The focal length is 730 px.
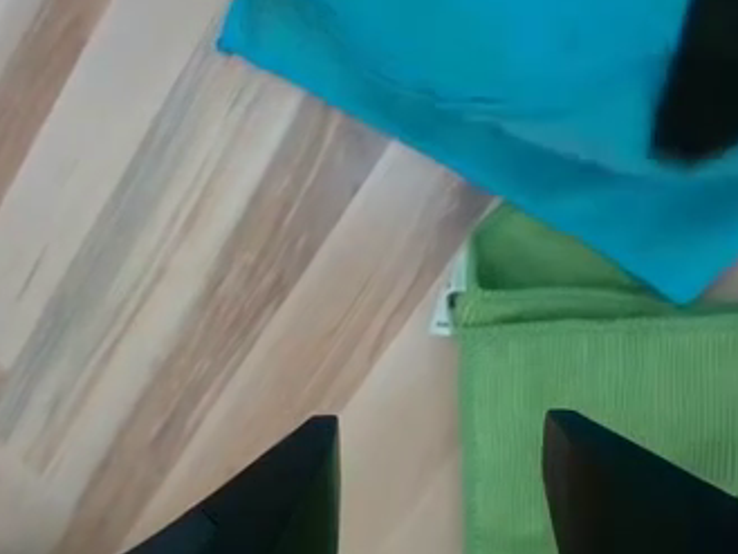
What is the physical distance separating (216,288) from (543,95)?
0.474 ft

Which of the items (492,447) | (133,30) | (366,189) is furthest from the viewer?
(133,30)

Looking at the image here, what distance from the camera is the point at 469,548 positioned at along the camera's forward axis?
25.9cm

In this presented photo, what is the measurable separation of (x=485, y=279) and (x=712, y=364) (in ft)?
0.257

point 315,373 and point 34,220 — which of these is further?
point 34,220

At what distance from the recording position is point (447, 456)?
0.270 metres

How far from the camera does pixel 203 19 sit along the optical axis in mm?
291

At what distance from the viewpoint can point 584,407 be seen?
24.1 centimetres

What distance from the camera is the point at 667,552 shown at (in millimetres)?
68

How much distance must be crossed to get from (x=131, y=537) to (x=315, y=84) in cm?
20.5

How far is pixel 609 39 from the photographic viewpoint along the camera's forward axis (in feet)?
0.820

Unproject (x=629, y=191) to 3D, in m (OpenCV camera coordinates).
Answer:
(0.087, -0.028, 0.244)

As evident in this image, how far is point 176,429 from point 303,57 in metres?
0.158

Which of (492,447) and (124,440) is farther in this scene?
(124,440)

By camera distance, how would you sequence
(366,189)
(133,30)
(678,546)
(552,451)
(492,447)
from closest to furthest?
1. (678,546)
2. (552,451)
3. (492,447)
4. (366,189)
5. (133,30)

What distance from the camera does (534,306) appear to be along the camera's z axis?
0.244 meters

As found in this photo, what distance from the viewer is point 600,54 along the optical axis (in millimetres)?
251

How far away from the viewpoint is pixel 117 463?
309 mm

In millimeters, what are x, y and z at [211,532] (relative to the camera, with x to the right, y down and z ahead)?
(-15, 24, 67)

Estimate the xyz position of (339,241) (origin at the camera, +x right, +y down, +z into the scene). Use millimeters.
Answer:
(-11, -13, 279)

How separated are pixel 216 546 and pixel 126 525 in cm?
27.4

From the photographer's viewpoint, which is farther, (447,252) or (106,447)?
(106,447)
